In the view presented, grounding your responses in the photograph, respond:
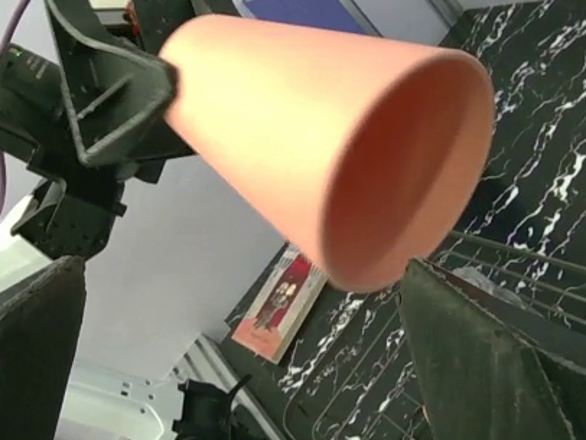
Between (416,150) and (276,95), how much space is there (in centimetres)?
6.1

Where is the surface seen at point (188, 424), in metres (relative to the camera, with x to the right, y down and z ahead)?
(-0.113, 0.219, 0.610)

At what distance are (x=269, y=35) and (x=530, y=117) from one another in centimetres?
62.8

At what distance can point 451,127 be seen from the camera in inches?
8.00

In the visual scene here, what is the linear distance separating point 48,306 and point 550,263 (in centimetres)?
58.4

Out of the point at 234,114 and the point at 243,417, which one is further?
the point at 243,417

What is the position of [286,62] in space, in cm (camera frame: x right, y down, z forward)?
(-0.2, -5.4, 19.0)

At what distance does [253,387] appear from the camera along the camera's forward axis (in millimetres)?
805

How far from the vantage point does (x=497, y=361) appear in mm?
94

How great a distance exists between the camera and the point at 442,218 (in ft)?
0.695

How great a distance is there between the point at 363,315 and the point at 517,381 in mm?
667

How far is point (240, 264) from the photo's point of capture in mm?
967

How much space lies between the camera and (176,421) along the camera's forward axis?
60.8cm

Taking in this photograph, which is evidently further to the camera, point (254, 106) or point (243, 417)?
point (243, 417)

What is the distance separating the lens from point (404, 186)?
0.710ft

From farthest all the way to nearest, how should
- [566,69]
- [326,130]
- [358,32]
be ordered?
[566,69] > [358,32] > [326,130]

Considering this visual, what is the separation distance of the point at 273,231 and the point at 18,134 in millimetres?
634

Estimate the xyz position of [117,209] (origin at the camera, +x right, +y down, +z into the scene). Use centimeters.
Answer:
(-13.6, -0.8, 42.7)

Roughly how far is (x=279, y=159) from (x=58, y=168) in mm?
271

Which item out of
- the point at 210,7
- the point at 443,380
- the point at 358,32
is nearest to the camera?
the point at 443,380

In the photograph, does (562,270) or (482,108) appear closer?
(482,108)

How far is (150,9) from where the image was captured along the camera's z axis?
32.1 cm

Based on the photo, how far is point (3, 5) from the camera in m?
0.719
